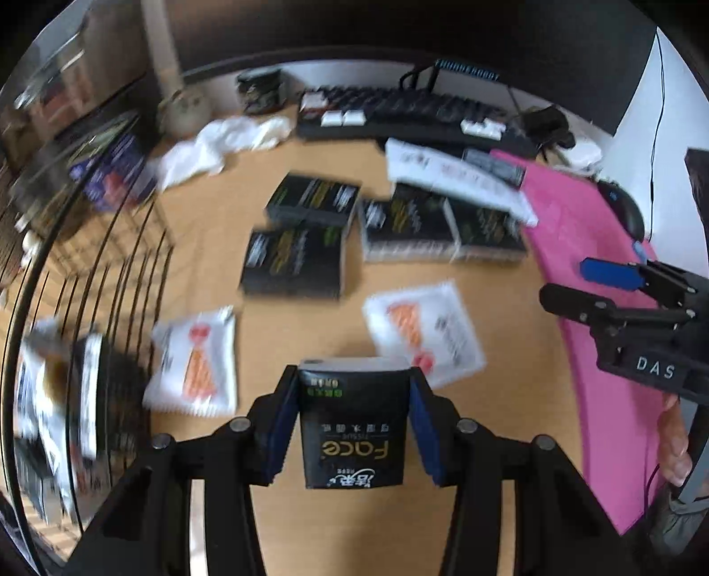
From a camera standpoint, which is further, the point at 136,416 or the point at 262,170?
the point at 262,170

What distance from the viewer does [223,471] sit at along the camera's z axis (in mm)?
49

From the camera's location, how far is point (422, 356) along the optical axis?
13.8cm

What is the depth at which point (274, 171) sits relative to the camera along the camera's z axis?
0.710 ft

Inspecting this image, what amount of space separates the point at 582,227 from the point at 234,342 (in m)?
0.342

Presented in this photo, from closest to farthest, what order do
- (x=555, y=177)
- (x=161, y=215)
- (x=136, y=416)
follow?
1. (x=136, y=416)
2. (x=161, y=215)
3. (x=555, y=177)

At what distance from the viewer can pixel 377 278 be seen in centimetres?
16.6

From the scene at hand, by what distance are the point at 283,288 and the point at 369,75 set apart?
0.304 metres

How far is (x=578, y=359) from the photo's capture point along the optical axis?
142 millimetres

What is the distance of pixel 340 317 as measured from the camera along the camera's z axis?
151mm

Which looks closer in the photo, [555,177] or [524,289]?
[524,289]

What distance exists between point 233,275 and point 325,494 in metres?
0.138

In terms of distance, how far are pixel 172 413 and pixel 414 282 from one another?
164mm

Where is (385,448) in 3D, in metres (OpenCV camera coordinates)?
(0.012, 0.060, 0.090)

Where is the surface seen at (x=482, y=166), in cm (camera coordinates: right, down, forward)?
(10.9, -10.5, 20.1)

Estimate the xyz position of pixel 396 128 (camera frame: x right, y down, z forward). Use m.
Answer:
(0.041, -0.157, 0.236)

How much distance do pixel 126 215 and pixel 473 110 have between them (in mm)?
398

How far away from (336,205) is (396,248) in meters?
0.048

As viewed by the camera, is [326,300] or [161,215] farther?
[161,215]

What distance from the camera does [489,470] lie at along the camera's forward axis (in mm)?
50

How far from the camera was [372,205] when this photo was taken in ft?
0.559

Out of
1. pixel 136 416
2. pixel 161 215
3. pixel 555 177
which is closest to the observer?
pixel 136 416

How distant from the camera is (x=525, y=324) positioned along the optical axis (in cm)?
16.1
